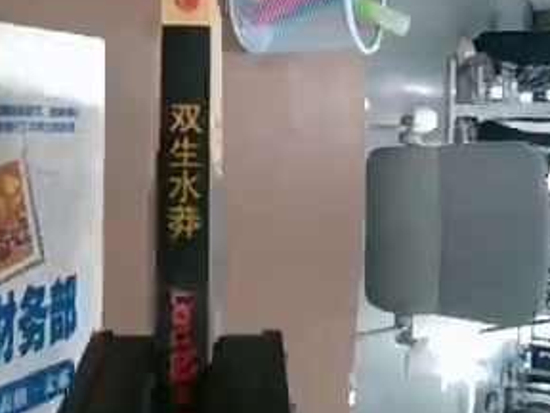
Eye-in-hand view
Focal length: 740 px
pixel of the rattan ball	not in frame
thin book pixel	x=182, y=243
